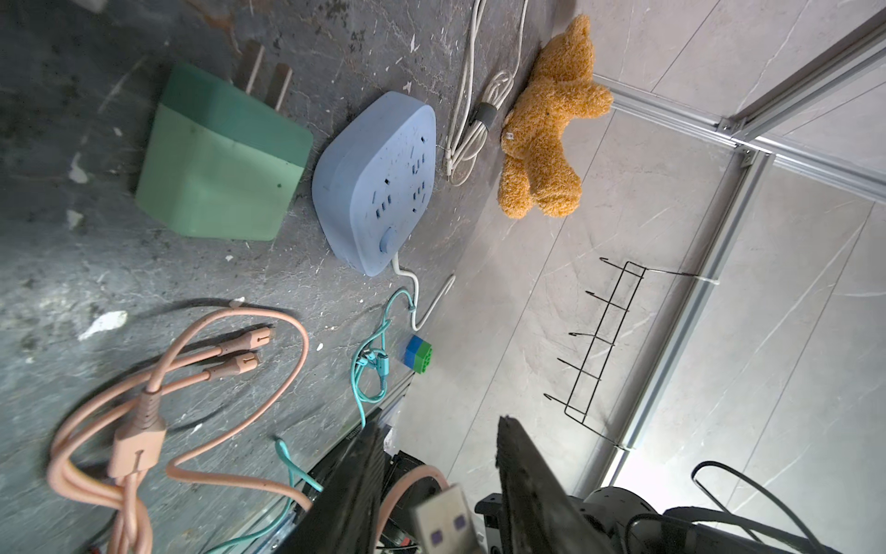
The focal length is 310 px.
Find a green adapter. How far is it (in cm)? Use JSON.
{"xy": [221, 158], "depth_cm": 9.4}
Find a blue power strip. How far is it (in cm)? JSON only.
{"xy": [378, 177], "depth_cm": 17.2}
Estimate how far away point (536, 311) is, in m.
0.714
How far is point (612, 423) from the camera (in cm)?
66.2
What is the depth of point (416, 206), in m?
0.242
